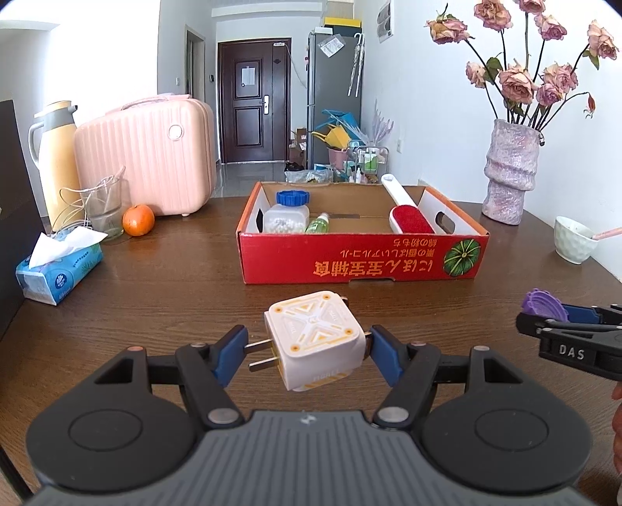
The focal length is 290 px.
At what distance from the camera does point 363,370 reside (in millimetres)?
247

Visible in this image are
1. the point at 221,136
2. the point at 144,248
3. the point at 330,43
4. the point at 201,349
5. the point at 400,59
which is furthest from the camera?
the point at 221,136

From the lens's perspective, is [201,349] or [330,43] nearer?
[201,349]

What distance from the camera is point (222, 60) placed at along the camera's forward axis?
3.740 m

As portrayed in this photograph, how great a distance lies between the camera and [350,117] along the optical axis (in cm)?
243.5

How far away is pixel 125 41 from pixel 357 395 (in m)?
3.236

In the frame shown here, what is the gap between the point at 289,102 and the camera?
4212 millimetres

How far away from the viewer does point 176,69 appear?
2.453 meters

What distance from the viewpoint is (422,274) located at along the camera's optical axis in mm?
367

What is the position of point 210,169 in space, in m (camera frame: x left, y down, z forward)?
(0.207, -0.189, 0.566)

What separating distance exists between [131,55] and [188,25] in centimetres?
108.3

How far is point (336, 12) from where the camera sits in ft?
8.687

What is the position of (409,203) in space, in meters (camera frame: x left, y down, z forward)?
(-0.167, -0.094, 0.463)

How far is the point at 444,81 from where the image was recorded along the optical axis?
1.136 meters

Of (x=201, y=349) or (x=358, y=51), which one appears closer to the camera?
(x=201, y=349)

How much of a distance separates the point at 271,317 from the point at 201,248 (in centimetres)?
34.0

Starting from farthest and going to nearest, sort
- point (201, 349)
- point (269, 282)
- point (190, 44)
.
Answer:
1. point (190, 44)
2. point (269, 282)
3. point (201, 349)

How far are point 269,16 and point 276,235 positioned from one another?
490.9 cm

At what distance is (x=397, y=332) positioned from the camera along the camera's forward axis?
0.291 meters

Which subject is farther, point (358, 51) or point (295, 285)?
point (358, 51)

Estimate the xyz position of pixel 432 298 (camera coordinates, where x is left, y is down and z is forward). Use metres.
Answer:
(-0.154, 0.049, 0.341)

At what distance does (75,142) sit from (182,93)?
310.9cm

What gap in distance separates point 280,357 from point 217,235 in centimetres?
39.8
